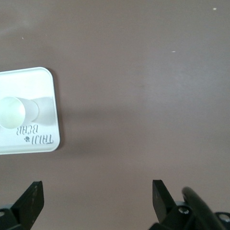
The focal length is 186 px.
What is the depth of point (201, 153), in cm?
45.0
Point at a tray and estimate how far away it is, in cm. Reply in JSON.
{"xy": [27, 79], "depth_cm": 48.5}
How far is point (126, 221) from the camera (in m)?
0.49
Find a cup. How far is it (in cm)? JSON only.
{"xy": [9, 112], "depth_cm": 45.3}
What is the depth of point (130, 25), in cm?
44.4
